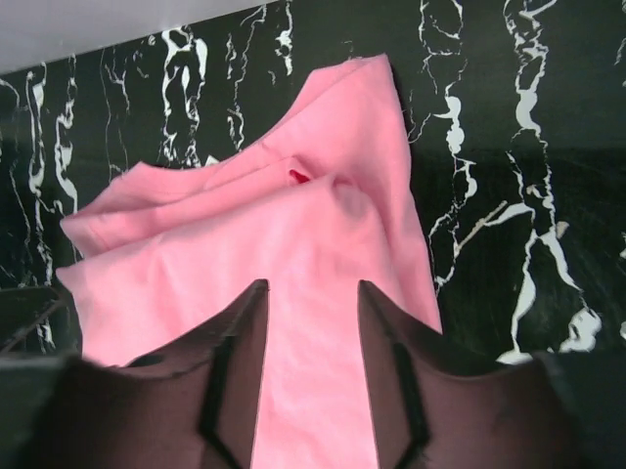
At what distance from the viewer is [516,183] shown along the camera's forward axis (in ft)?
0.605

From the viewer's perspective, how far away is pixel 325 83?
0.208 meters

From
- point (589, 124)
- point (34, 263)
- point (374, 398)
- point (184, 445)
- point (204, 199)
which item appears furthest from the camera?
point (34, 263)

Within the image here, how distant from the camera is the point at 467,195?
194 millimetres

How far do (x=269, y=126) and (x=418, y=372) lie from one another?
20.1cm

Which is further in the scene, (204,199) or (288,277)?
(204,199)

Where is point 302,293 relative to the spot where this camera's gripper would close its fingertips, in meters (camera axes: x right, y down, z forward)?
(-0.006, 0.010, 0.055)

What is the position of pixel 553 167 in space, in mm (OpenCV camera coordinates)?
(111, -33, 178)

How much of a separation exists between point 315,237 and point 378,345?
0.097 meters

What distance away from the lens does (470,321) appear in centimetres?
19.9

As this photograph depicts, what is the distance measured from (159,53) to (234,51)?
6.4 centimetres

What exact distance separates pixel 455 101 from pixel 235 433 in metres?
0.179

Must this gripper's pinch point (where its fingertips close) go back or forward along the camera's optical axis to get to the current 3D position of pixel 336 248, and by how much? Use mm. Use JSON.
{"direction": "forward", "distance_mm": 43}

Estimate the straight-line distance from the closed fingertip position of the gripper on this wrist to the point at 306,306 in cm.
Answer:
5.8

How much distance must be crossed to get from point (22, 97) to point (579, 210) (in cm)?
42.8

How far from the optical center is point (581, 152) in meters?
0.173

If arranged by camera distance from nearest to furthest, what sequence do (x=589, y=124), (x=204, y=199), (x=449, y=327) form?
(x=589, y=124) → (x=449, y=327) → (x=204, y=199)

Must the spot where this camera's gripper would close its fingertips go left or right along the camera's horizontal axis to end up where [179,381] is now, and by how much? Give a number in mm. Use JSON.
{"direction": "left", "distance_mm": 17}

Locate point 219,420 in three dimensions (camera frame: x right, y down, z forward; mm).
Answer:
(-18, 34, 71)

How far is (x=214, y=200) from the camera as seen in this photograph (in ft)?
0.784

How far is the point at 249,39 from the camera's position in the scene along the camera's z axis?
237 mm

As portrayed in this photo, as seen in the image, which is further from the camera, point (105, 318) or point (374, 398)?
point (105, 318)

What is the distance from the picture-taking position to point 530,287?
18.6cm

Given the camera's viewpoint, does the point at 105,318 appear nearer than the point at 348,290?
No

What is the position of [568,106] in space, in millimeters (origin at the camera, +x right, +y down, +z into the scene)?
(115, -60, 173)

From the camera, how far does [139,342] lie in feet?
0.773

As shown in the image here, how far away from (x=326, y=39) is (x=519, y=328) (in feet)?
0.614
